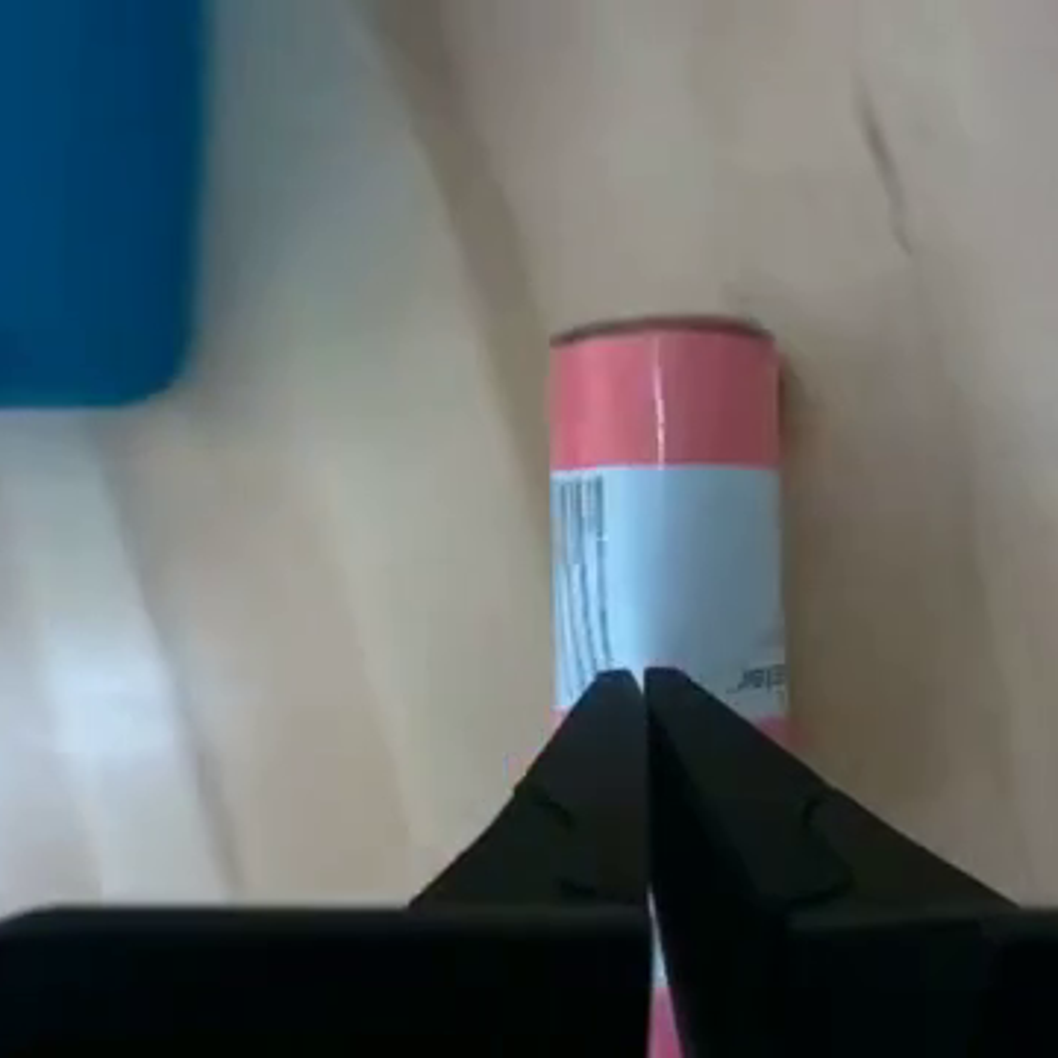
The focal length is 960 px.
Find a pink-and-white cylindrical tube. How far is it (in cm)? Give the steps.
Location: (662, 383)
Edges: (555, 534), (781, 528)
Apparent size = sqrt((781 - 555)^2 + (534 - 528)^2) = 226 px
Physical size: about 3.1 cm
Distance from the camera = focal length * physical size / apparent size = 960 * 3.1 / 226 = 13.2 cm
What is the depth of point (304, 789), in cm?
18.3
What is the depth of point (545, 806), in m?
0.07
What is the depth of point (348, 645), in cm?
18.0
